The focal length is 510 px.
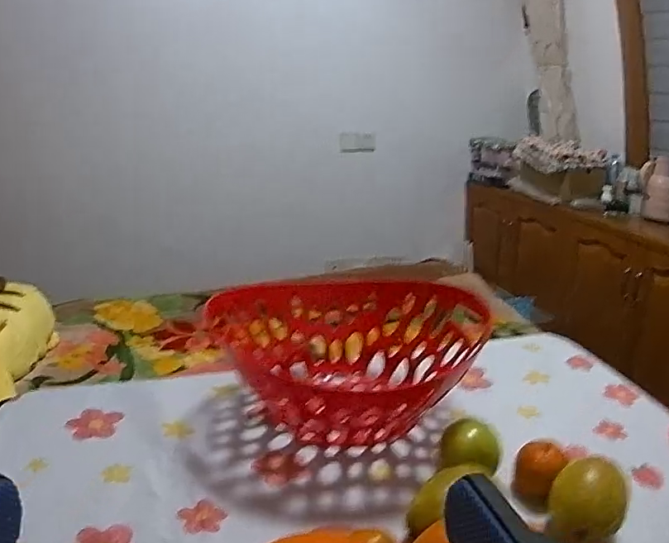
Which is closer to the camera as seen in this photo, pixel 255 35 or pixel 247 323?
pixel 247 323

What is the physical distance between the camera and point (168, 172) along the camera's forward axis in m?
2.11

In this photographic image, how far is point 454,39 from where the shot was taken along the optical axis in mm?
2340

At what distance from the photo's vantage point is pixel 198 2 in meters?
1.94

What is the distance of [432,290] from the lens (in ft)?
1.69

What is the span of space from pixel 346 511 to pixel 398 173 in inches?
87.59

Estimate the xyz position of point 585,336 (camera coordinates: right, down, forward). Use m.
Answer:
(0.978, 0.218, 1.786)

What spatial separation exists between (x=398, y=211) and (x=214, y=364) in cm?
156.3

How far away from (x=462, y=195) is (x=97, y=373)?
2.04 metres

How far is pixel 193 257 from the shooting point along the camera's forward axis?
224.5 centimetres

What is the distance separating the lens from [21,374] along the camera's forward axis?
0.91 metres

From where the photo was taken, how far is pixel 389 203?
2469 mm

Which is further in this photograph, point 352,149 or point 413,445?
point 352,149

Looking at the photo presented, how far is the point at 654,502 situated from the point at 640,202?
1.82 m

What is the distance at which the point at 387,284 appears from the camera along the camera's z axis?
1.782 ft

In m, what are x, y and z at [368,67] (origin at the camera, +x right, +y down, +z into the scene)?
(0.189, -0.954, 2.255)

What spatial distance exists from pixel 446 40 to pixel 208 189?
4.583 ft

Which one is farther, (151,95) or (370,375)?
(151,95)

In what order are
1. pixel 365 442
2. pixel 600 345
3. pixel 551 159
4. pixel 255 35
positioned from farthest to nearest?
pixel 255 35 → pixel 551 159 → pixel 600 345 → pixel 365 442

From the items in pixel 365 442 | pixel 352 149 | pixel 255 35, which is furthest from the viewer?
pixel 352 149

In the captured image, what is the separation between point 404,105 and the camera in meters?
2.36

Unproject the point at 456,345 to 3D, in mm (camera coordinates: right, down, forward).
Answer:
(116, 67, 469)

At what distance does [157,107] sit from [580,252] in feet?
5.93
